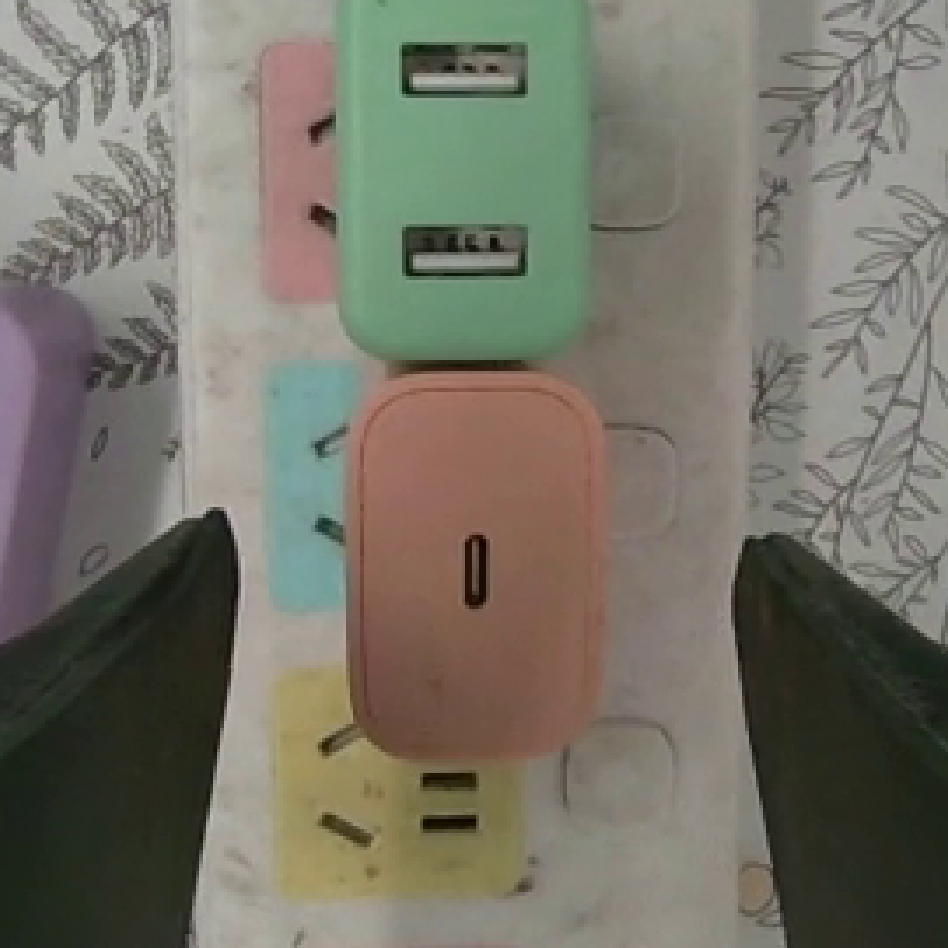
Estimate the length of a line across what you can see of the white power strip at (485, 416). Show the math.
True span ~ 7.6 cm
Edge pixels: (183, 416), (743, 416)
Span in pixels = 743 - 183 = 560 px
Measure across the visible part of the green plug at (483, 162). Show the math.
True span ~ 2.5 cm
Edge pixels: (337, 162), (592, 162)
Span in pixels = 592 - 337 = 255 px
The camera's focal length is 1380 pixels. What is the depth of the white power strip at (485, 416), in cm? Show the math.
Depth = focal length * true span / span in pixels = 1380 * 7.6 / 560 = 18.7 cm
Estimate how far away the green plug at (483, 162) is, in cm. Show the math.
Depth = focal length * true span / span in pixels = 1380 * 2.5 / 255 = 13.5 cm
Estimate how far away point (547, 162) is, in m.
0.14
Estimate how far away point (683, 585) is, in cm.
19.1
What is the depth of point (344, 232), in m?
0.14
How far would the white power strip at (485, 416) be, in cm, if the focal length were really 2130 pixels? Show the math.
Depth = focal length * true span / span in pixels = 2130 * 7.6 / 560 = 28.9 cm
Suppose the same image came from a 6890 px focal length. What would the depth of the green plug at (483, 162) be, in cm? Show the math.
Depth = focal length * true span / span in pixels = 6890 * 2.5 / 255 = 67.5 cm
